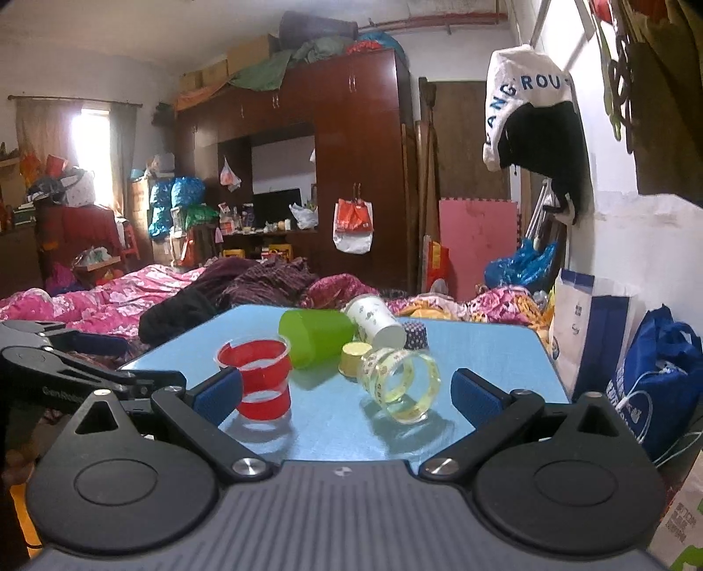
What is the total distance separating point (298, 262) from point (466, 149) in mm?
2073

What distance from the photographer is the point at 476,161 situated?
2733 mm

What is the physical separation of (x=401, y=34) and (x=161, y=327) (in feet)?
11.36

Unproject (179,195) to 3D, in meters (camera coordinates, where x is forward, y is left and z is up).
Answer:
(3.015, 1.770, 1.019)

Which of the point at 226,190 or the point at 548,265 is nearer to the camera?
the point at 548,265

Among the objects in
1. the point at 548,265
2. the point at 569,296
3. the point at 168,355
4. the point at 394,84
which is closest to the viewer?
the point at 168,355

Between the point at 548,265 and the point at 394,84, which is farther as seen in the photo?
the point at 394,84

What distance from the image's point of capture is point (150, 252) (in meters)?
3.24

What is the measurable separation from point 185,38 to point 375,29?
217.5cm

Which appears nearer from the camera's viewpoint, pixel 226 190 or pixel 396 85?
pixel 396 85

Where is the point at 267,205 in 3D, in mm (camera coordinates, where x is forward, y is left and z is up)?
(3384, 860, 937)

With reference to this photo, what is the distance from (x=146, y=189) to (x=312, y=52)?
234.3 cm

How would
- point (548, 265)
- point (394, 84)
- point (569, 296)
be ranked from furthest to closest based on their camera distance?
1. point (394, 84)
2. point (548, 265)
3. point (569, 296)

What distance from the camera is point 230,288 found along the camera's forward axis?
1.36 m

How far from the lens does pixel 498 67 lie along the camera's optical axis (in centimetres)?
108.9

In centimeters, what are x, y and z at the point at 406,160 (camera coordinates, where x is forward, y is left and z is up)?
(254.2, -49.0, 109.8)

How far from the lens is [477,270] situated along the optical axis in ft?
9.42

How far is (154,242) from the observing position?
125.50 inches

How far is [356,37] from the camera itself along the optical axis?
8.094 feet

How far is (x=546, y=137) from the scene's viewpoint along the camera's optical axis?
3.636 ft

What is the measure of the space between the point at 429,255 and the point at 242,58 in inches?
113.29

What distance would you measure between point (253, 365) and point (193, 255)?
10.396 feet

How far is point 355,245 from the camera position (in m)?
2.73
